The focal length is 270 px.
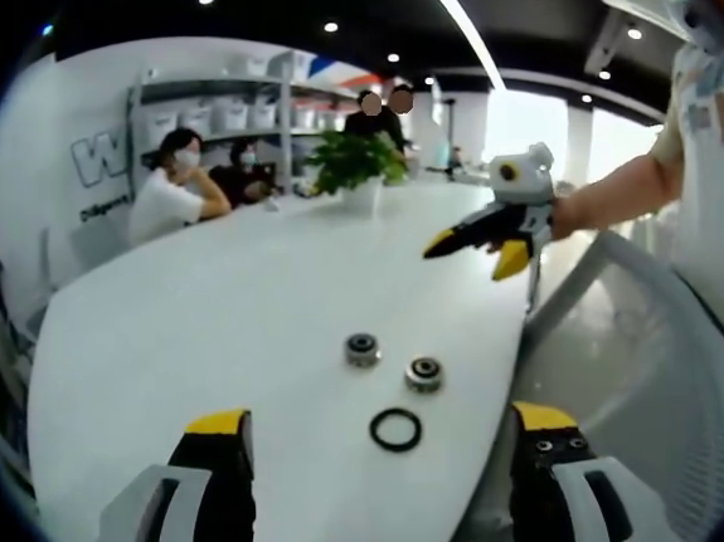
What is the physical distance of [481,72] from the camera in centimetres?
339.6

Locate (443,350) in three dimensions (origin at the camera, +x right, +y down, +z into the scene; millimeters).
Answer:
(101, 98, 310)

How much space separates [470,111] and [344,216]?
4992mm

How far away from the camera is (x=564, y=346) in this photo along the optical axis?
272 mm

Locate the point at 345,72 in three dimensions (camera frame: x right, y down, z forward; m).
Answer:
(-0.285, -3.000, 3.206)

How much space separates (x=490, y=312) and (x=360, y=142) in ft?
2.345

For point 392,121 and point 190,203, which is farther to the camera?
point 392,121

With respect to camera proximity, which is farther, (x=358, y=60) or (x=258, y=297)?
(x=358, y=60)

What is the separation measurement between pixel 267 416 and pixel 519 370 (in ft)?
1.014

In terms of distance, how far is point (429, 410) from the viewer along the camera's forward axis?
23.2 cm

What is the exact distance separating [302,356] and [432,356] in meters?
0.157

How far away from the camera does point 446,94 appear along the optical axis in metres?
4.397

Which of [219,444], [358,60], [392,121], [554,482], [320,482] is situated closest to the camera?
[554,482]

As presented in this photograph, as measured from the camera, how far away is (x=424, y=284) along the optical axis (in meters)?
0.461

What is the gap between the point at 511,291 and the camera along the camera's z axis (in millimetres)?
432

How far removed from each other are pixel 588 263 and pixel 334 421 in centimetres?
36.1

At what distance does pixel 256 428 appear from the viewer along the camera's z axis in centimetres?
21.4

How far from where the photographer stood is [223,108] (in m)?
1.674

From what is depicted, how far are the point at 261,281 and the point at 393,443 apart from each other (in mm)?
389

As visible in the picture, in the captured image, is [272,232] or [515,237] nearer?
[515,237]

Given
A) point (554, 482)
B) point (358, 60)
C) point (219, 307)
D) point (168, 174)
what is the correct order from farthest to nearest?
point (358, 60) → point (168, 174) → point (219, 307) → point (554, 482)

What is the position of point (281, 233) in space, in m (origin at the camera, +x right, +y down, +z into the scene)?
(-0.238, -0.113, 0.762)

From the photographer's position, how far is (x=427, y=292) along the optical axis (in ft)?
1.443
